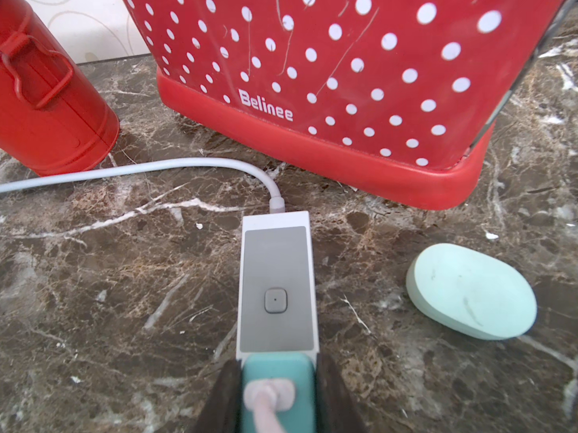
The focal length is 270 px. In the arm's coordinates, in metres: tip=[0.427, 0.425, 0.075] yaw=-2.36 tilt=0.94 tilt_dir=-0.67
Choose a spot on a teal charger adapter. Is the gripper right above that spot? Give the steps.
Teal charger adapter: at (277, 379)
Going straight down, the gripper lands at: (280, 372)
Gap right in the picture ~ 0.001 m
Gap up in the picture ~ -0.001 m
Picture right, in the arm's axes = (cos(yaw), sin(yaw)) = (cos(-2.36), sin(-2.36)) = (-0.710, -0.704)
Picture up, in the arm's axes = (-sin(yaw), cos(yaw)) = (0.704, -0.710)
Move = gap right * picture right + gap up * picture up = 0.001 * (-0.710, -0.704) + (-0.001) * (0.704, -0.710) = (-0.001, 0.000) m
New position = tip + move = (0.427, 0.425) + (-0.001, 0.000) = (0.426, 0.425) m
Distance to move = sqrt((-0.001)**2 + 0.000**2) = 0.001 m
Lined up (within 0.02 m)? 0.001 < 0.02, so yes
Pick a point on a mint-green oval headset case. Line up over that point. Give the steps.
Mint-green oval headset case: at (470, 291)
Going straight down, the gripper lands at: (280, 372)
Gap right in the picture ~ 0.093 m
Gap up in the picture ~ 0.036 m
Picture right, in the arm's axes = (cos(yaw), sin(yaw)) = (cos(-2.36), sin(-2.36)) = (-0.710, -0.704)
Picture up, in the arm's axes = (-sin(yaw), cos(yaw)) = (0.704, -0.710)
Move = gap right * picture right + gap up * picture up = 0.093 * (-0.710, -0.704) + 0.036 * (0.704, -0.710) = (-0.041, -0.091) m
New position = tip + move = (0.427, 0.425) + (-0.041, -0.091) = (0.386, 0.334) m
Distance to move = sqrt((-0.041)**2 + (-0.091)**2) = 0.100 m
Lined up to begin with (within 0.02 m)? 0.100 >= 0.02, so no
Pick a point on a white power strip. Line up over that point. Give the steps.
White power strip: at (275, 273)
Going straight down, the gripper lands at: (280, 372)
Gap right in the picture ~ -0.010 m
Gap up in the picture ~ 0.047 m
Picture right, in the arm's axes = (cos(yaw), sin(yaw)) = (cos(-2.36), sin(-2.36)) = (-0.710, -0.704)
Picture up, in the arm's axes = (-sin(yaw), cos(yaw)) = (0.704, -0.710)
Move = gap right * picture right + gap up * picture up = -0.010 * (-0.710, -0.704) + 0.047 * (0.704, -0.710) = (0.040, -0.026) m
New position = tip + move = (0.427, 0.425) + (0.040, -0.026) = (0.467, 0.399) m
Distance to move = sqrt(0.040**2 + (-0.026)**2) = 0.048 m
Lined up to begin with (within 0.02 m)? 0.048 >= 0.02, so no
